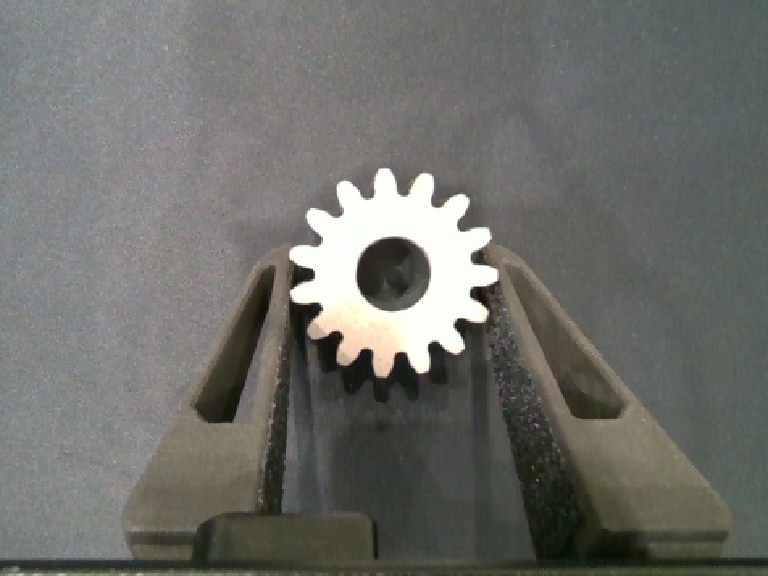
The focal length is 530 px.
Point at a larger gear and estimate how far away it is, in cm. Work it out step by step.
Location: (354, 318)
Opposite edges: (390, 169), (397, 355)
Apparent size = sqrt((397 - 390)^2 + (355 - 169)^2) = 186 px
True size: about 3.8 cm
Depth = focal length * true size / apparent size = 530 * 3.8 / 186 = 10.8 cm
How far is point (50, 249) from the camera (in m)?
0.127
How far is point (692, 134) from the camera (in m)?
0.126
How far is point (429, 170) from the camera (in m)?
0.126
